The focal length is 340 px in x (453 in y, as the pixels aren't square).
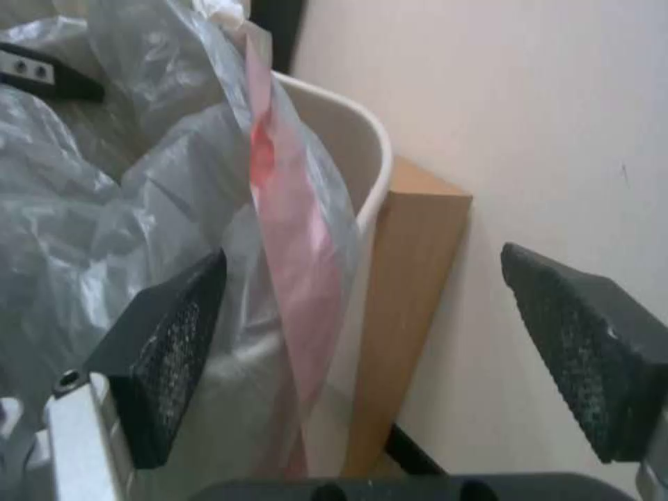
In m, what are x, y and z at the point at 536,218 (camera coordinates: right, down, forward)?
(0.313, -0.035, 0.521)

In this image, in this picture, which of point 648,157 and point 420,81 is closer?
point 648,157

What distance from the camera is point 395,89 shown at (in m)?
0.652

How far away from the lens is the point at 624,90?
17.46 inches

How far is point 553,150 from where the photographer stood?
1.639 feet

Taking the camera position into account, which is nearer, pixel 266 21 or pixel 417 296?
pixel 417 296

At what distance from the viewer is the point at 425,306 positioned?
56.7 cm

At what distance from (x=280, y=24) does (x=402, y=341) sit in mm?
586

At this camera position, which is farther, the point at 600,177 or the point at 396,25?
the point at 396,25

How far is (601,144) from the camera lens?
462 mm

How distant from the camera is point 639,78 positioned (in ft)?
1.420

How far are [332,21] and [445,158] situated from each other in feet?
1.131

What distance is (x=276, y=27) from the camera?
2.476ft

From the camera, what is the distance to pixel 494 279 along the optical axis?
0.566m

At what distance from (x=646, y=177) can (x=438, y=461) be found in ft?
1.589

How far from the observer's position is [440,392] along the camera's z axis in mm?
640

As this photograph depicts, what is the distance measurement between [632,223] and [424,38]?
38.9 centimetres

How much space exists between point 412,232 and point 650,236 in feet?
1.053

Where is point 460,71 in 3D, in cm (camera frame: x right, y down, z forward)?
(21.8, -22.9, 57.7)

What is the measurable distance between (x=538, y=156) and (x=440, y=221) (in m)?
0.184

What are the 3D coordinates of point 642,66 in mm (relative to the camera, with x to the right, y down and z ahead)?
(397, -176, 430)
